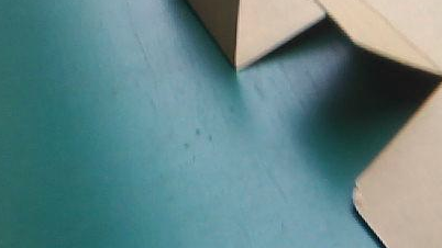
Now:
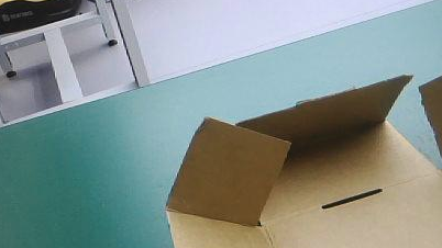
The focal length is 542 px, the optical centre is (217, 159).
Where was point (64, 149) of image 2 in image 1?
out of view
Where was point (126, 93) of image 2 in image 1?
out of view
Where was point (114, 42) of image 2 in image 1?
out of view
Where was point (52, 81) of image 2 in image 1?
out of view
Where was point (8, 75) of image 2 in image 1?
out of view
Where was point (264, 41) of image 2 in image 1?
out of view
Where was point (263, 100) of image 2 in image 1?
out of view
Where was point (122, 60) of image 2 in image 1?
out of view
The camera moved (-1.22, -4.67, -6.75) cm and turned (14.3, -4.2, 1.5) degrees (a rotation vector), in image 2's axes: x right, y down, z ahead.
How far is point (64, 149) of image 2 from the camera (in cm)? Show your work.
In image 1: out of view, so can't triangulate
Depth ≈ 69.2 cm
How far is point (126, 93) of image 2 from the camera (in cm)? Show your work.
In image 1: out of view, so can't triangulate
Depth ≈ 78.5 cm
